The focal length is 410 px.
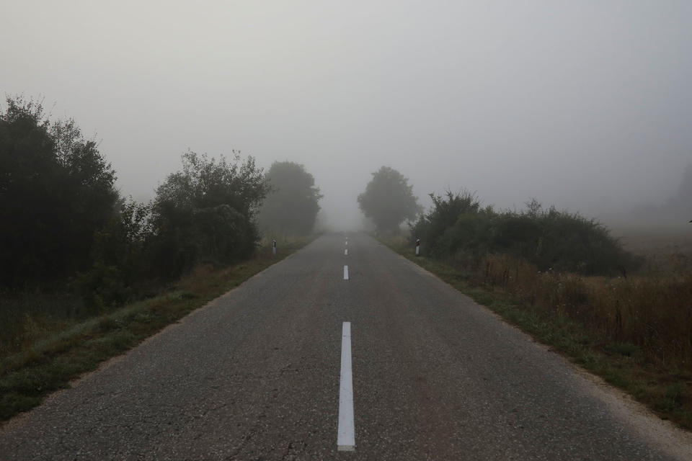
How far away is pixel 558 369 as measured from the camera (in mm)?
5160

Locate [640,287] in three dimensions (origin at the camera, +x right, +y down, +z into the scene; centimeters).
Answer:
(560, 109, 773)

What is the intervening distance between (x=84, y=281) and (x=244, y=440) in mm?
9589

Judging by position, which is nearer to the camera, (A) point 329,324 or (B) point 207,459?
(B) point 207,459

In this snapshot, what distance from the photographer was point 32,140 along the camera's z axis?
47.4 ft

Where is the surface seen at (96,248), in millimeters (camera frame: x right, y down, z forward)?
(-7115, 524, 11586)

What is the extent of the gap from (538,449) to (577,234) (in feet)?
49.1

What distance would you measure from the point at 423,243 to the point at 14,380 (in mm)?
21376

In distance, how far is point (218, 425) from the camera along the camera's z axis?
3580mm

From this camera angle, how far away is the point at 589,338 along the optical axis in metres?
6.54

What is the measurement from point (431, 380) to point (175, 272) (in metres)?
13.4

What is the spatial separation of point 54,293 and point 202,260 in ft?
16.4

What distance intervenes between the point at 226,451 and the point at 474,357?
356 cm

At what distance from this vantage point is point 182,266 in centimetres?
1592

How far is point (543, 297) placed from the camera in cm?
937

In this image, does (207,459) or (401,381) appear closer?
(207,459)

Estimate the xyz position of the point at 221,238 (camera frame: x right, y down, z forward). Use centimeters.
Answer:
(-552, 37, 1806)

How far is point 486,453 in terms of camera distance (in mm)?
3168

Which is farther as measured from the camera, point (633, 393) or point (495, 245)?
point (495, 245)

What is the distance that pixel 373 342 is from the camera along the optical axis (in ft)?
20.2

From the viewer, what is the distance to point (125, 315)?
7.75m

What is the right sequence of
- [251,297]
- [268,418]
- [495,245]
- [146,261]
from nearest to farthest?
[268,418], [251,297], [146,261], [495,245]

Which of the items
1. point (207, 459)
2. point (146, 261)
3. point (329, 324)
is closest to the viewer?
point (207, 459)
